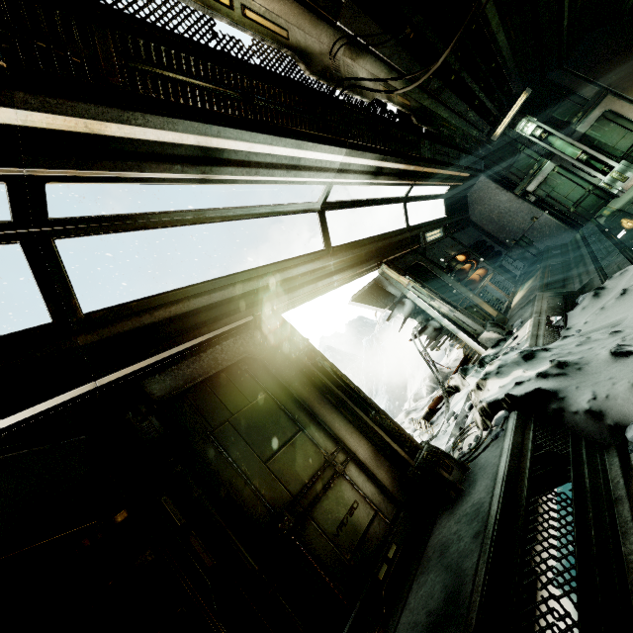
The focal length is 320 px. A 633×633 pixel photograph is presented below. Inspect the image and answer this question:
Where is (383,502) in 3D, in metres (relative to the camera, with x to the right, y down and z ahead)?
(0.61, 1.72, 2.91)

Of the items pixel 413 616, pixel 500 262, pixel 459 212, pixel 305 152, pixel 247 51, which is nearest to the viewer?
pixel 413 616

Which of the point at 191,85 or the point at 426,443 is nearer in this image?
the point at 191,85

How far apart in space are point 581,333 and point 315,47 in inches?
191

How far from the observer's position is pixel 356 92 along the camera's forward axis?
445cm

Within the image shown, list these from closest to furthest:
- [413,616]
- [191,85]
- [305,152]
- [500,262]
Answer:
[413,616] → [191,85] → [305,152] → [500,262]

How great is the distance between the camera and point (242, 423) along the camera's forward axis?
2.88 meters

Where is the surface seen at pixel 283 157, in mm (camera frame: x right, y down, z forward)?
(-379, -1815, 3619)

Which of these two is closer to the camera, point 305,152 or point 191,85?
point 191,85

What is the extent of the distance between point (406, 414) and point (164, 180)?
780cm

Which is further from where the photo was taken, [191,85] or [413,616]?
[191,85]

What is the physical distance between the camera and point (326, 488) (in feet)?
9.15

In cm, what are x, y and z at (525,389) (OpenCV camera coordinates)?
(217, 75, 328)

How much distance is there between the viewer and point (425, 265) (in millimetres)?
7512

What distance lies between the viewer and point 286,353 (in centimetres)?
359

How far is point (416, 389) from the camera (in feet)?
53.4

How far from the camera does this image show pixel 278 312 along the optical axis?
4188mm

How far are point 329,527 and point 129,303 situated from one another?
8.27ft

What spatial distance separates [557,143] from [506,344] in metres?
9.48

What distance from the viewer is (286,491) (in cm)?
263

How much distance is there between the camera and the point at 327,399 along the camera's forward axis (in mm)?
3432

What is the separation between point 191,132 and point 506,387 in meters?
4.03

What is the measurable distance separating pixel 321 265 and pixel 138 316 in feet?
9.32
